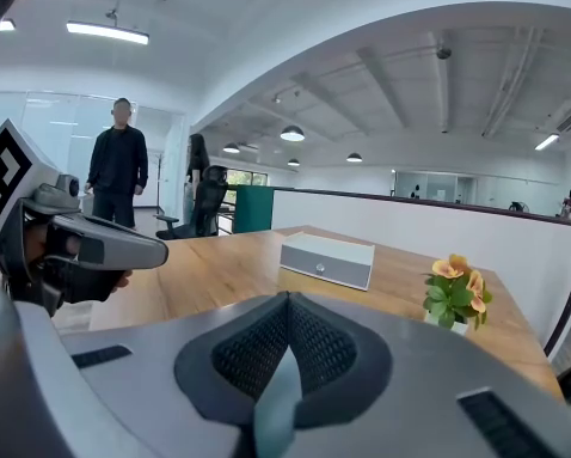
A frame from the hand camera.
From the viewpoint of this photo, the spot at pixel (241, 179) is three hundred sixty-four centimetres away.
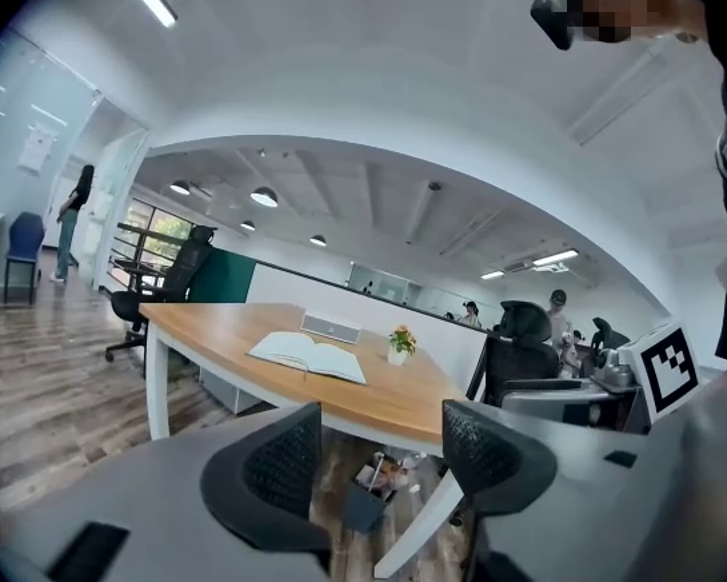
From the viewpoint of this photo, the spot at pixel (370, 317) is one hundred ten centimetres away.
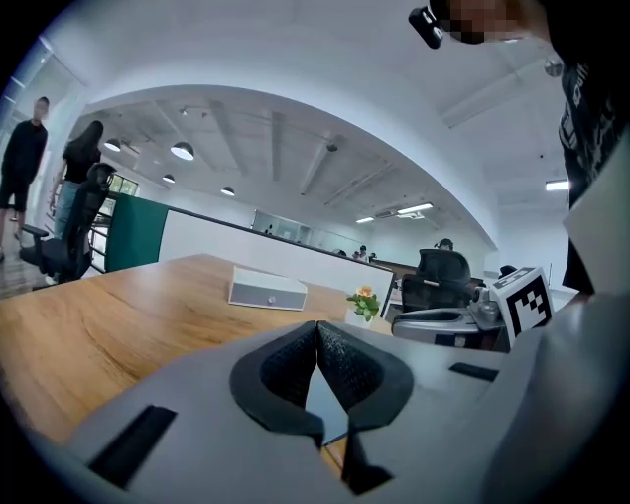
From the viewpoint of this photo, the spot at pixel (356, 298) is forty-three centimetres away.
